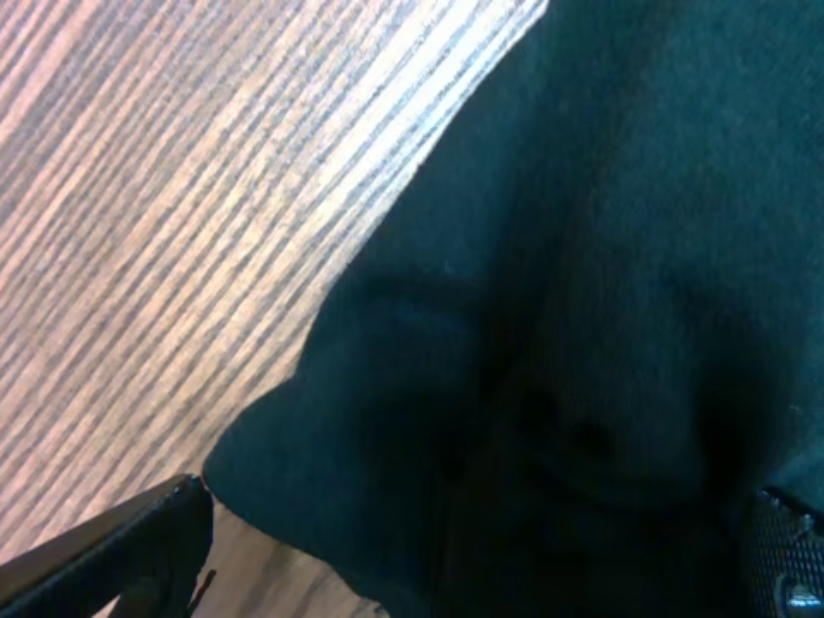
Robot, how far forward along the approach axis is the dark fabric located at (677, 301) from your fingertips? 14mm.
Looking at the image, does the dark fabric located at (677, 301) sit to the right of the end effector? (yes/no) Yes.
